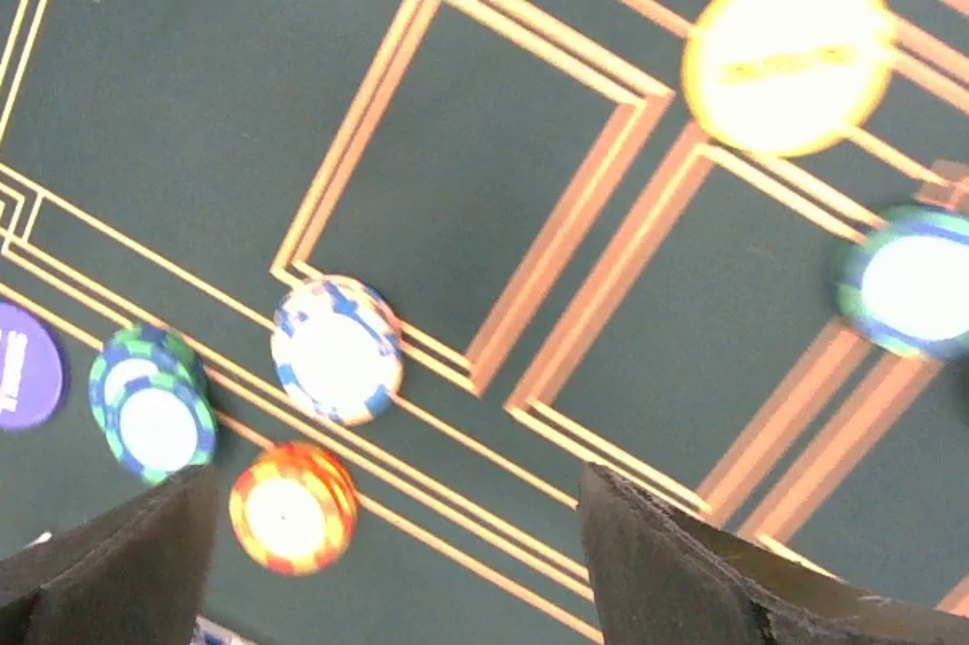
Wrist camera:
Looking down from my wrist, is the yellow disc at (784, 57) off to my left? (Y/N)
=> N
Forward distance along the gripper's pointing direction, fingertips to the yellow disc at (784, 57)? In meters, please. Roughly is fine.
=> 0.12
